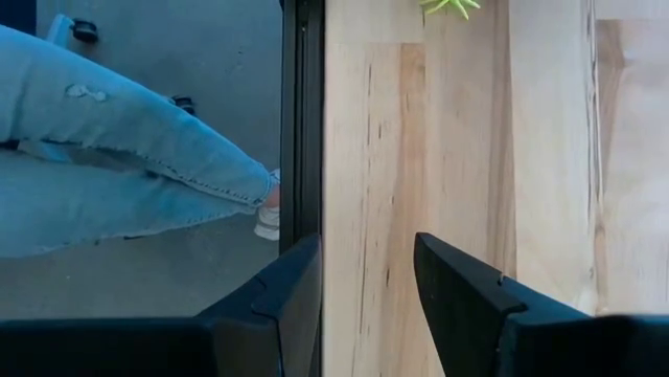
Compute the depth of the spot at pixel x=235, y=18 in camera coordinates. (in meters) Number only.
1.018
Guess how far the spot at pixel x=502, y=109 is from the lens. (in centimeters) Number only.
17.2
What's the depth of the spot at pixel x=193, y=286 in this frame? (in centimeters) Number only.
101.6
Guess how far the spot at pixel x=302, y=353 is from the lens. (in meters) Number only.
0.075
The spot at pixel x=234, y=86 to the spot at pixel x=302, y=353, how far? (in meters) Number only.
1.040
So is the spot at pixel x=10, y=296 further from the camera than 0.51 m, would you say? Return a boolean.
true
